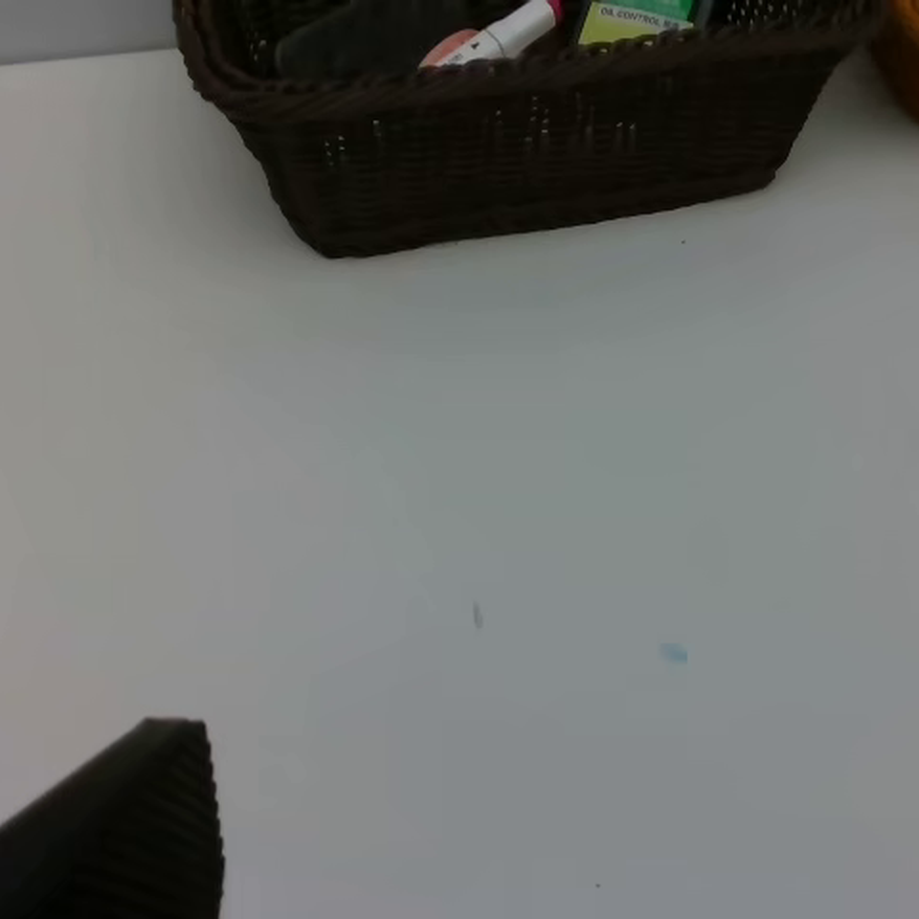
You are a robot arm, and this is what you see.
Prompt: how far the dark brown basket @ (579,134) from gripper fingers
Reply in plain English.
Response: The dark brown basket @ (579,134) sits 41.8 centimetres from the gripper's fingertips.

